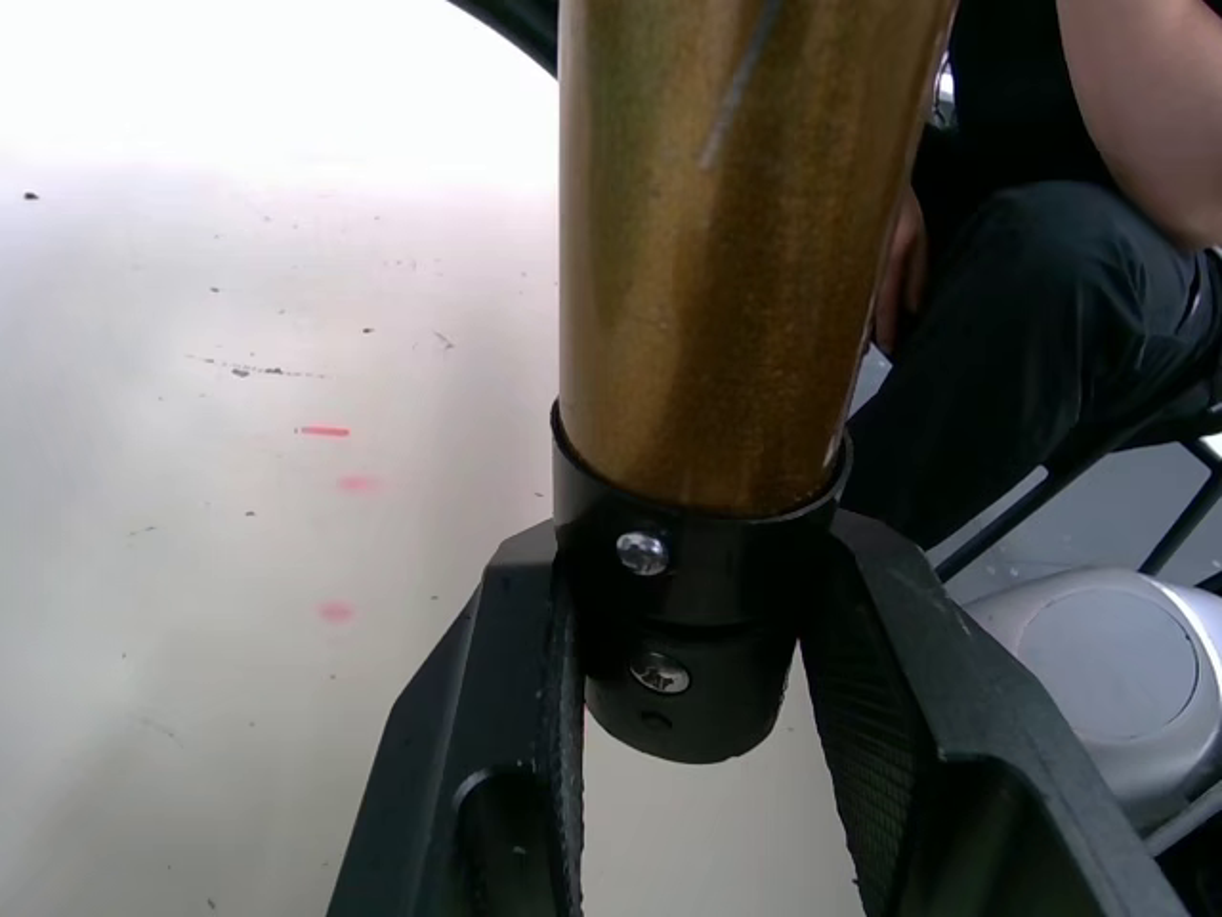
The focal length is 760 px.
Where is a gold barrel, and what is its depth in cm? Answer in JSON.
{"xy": [739, 132], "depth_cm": 5.5}
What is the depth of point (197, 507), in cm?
15.6
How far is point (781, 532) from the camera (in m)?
0.071
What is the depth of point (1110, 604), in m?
0.289
